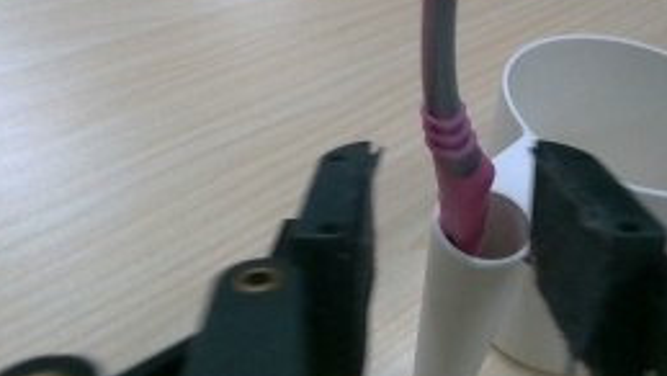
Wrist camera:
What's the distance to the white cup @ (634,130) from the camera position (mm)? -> Looks like 185 mm.
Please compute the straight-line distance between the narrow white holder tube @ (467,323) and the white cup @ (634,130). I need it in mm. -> It's about 105 mm.
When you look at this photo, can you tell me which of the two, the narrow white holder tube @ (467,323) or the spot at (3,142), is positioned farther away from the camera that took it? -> The spot at (3,142), it's more distant.
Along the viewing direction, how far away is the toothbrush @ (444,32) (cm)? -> Around 8.0 cm.
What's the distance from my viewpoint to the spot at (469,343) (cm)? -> It's roughly 14.1 cm from the lens.
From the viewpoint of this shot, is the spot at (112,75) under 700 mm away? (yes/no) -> yes
